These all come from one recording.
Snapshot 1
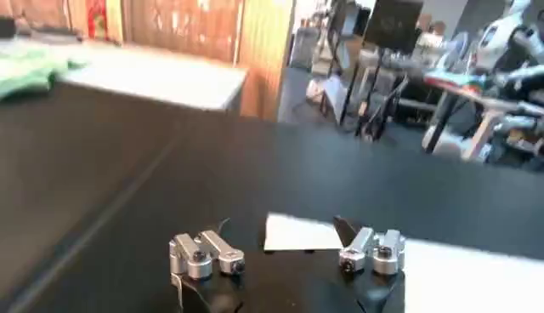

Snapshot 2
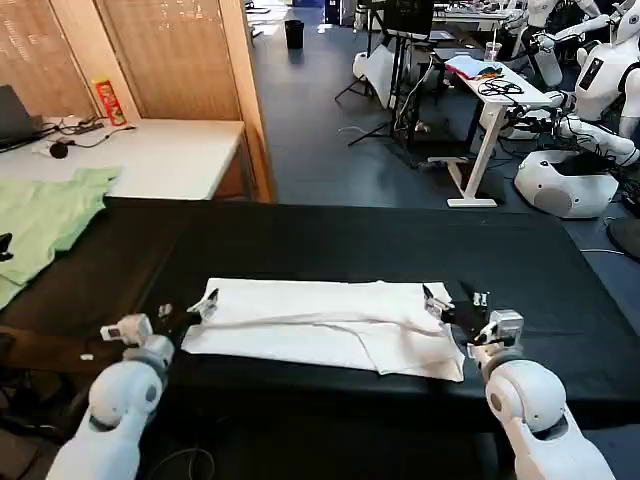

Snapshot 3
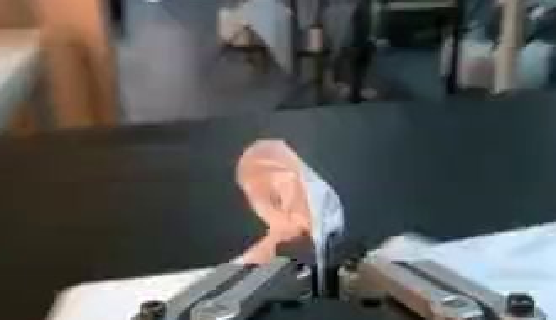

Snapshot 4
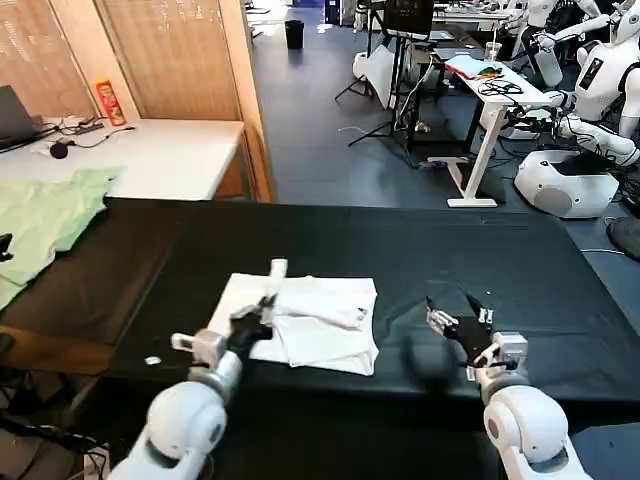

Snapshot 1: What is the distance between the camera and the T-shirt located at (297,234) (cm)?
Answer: Roughly 30.3 centimetres
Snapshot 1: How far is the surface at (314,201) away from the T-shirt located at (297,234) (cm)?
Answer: Roughly 7.0 centimetres
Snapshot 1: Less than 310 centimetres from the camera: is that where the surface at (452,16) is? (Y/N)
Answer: N
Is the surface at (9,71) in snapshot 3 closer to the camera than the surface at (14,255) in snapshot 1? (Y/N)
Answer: N
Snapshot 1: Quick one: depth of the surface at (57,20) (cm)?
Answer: Roughly 133.7 centimetres
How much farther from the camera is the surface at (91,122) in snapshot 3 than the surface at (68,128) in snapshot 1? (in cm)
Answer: 74.8 centimetres
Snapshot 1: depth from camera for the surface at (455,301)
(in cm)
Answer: Roughly 24.7 centimetres
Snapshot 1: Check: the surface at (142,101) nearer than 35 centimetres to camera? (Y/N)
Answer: N
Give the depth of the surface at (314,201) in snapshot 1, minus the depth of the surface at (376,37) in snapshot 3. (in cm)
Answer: -388.9 centimetres
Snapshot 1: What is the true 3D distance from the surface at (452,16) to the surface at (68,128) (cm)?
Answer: Roughly 867.9 centimetres
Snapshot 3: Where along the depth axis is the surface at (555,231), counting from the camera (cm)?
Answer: Roughly 41.4 centimetres
